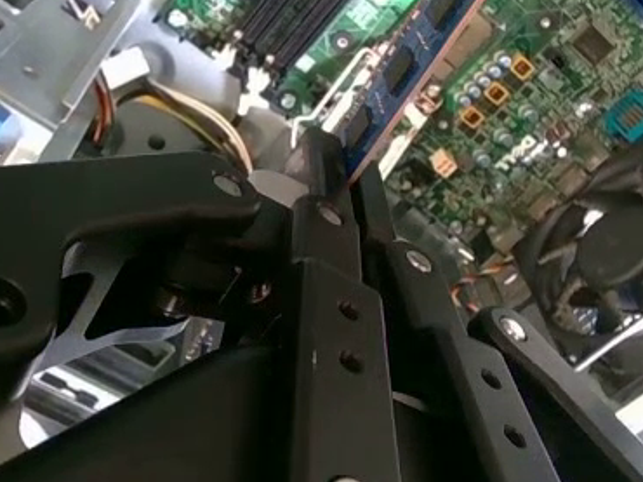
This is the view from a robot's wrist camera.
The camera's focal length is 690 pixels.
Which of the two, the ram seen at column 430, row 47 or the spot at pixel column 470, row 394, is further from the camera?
the ram seen at column 430, row 47
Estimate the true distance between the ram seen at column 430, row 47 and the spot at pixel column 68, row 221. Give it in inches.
3.3 inches
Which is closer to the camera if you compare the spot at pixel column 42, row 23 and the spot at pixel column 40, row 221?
the spot at pixel column 40, row 221
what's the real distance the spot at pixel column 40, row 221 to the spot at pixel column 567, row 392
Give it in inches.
3.1 inches
